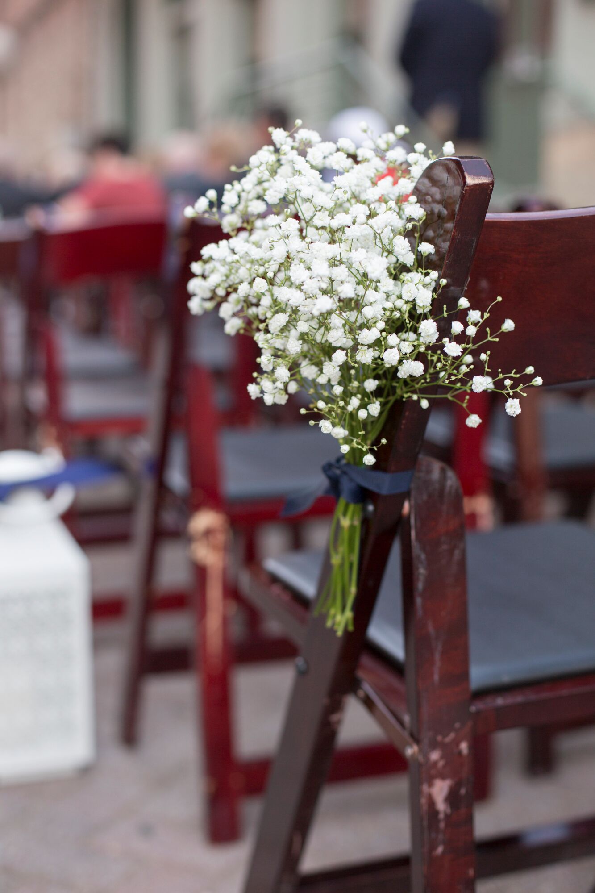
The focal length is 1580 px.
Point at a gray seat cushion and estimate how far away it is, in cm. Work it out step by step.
Location: (260, 461)
Opposite edges: (165, 472), (337, 452)
Span in the image = √((337 - 165)² + (472 - 452)²) = 173 px
True span ≈ 22.4 cm
Distance = focal length × true span / span in the image = 1580 × 22.4 / 173 = 204.6 cm
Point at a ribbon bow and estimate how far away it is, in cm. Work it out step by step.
Location: (348, 485)
Opposite edges: (287, 498), (413, 472)
Span in the image = √((413 - 287)² + (498 - 472)²) = 129 px
True span ≈ 10.8 cm
Distance = focal length × true span / span in the image = 1580 × 10.8 / 129 = 132.3 cm
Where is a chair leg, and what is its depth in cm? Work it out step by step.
Location: (216, 705)
Opposite edges: (208, 566), (224, 842)
Span in the image = √((224 - 208)² + (842 - 566)²) = 276 px
True span ≈ 33.5 cm
Distance = focal length × true span / span in the image = 1580 × 33.5 / 276 = 191.8 cm
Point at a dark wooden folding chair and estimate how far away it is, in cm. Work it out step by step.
Location: (219, 508)
Opposite edges: (197, 227), (237, 834)
Span in the image = √((237 - 197)² + (834 - 227)²) = 608 px
True span ≈ 75.0 cm
Distance = focal length × true span / span in the image = 1580 × 75.0 / 608 = 194.9 cm
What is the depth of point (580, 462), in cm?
212.2
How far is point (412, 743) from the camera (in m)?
1.324
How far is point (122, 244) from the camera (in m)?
2.267
